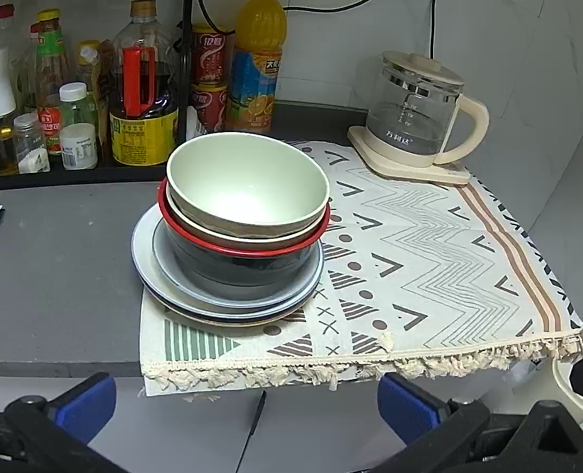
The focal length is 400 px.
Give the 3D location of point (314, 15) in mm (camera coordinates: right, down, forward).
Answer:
(51, -406, 654)

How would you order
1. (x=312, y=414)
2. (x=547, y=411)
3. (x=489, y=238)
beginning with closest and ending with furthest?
1. (x=547, y=411)
2. (x=312, y=414)
3. (x=489, y=238)

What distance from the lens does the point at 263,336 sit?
38.9 centimetres

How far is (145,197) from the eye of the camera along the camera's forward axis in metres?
0.53

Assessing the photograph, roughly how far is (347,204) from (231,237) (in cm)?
30.6

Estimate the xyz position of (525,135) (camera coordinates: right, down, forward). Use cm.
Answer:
(65.2, -29.4, 95.1)

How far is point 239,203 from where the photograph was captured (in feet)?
1.38

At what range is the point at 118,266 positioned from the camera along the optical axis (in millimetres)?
427

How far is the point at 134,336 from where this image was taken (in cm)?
36.4

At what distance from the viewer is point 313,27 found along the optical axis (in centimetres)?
66.9

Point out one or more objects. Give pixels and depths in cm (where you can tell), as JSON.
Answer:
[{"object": "patterned cloth", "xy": [414, 266], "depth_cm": 52.2}, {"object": "glass kettle", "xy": [419, 121]}, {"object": "red-rimmed black bowl", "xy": [242, 255], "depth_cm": 32.5}, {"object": "pale green bowl", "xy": [247, 191], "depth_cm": 42.6}]

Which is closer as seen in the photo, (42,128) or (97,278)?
(97,278)

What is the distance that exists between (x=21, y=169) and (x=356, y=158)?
1.836 feet

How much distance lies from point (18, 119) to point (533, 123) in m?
1.16

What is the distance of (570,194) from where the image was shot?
1060 mm

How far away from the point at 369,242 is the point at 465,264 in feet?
0.50

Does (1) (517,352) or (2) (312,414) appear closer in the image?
(1) (517,352)

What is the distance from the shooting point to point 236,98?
649mm
